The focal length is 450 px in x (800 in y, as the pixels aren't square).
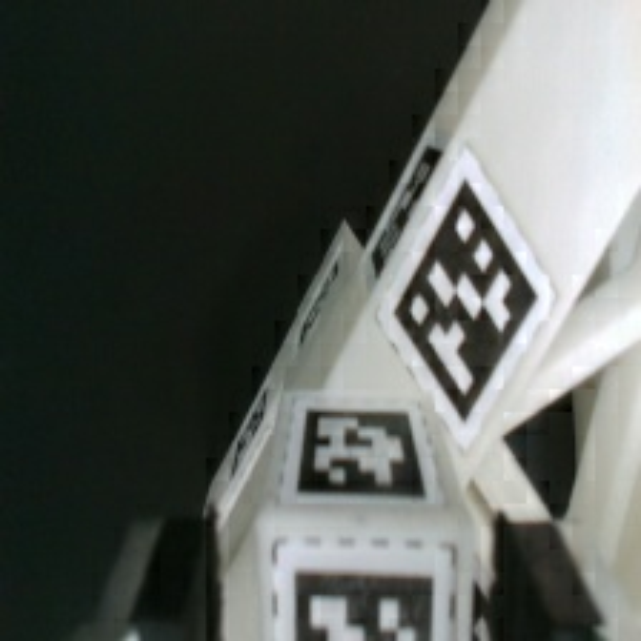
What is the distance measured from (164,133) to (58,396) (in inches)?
3.28

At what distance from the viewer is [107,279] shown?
19.4cm

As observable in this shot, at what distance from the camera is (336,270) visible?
0.157 m

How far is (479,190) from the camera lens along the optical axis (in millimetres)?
87

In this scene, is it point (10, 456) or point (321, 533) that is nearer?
point (321, 533)

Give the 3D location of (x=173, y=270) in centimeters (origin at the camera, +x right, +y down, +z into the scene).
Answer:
(-6.5, -1.1, 19.3)

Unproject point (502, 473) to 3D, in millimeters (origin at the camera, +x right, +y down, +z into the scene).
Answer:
(41, 21, 105)

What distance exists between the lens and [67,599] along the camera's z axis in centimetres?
21.5

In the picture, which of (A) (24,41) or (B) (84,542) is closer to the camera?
(A) (24,41)

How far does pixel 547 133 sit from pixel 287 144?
116mm

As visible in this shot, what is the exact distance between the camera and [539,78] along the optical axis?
0.084 m

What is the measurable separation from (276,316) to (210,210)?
0.037 meters

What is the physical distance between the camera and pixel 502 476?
0.344 ft

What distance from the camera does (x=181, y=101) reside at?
183 millimetres

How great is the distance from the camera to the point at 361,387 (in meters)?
0.092

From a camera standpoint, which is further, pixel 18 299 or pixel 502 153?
pixel 18 299

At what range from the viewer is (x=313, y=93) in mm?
181

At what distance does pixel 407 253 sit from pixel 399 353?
12mm

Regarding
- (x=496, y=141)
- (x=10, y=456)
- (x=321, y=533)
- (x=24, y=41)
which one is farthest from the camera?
(x=10, y=456)

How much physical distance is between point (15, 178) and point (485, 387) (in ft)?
0.633

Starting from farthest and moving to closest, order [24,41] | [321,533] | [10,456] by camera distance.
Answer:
[10,456]
[24,41]
[321,533]

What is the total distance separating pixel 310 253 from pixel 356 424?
0.371ft

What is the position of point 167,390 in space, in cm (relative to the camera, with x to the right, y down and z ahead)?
(-7.0, 1.9, 20.0)
